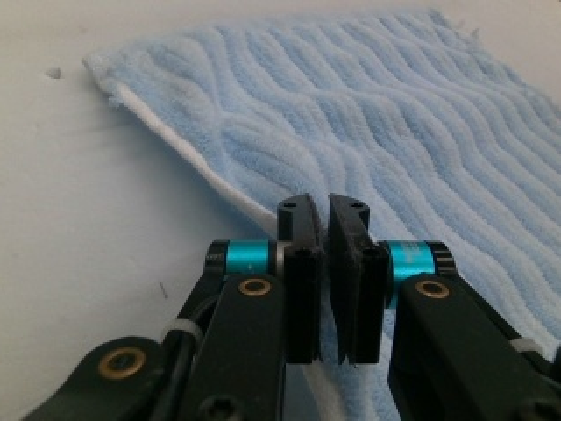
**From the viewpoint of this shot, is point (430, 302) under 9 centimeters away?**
yes

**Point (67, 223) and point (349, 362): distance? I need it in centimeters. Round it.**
9 centimeters

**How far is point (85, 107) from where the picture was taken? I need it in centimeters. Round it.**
14 centimeters

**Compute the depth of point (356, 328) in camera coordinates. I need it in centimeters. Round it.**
8 centimeters

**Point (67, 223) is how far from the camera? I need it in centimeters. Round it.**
11 centimeters

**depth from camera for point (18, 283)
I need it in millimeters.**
100 millimeters

